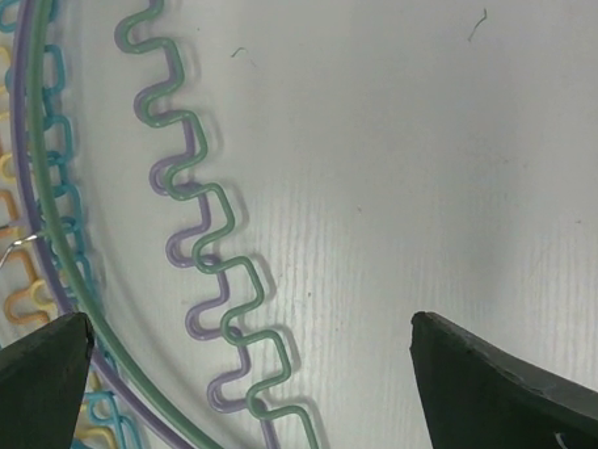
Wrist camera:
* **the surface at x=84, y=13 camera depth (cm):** 37.9
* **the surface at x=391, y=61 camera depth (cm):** 32.0
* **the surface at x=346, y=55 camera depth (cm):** 32.7
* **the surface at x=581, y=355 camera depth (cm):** 29.3
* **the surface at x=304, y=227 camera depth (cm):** 33.6
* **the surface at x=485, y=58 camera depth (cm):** 30.5
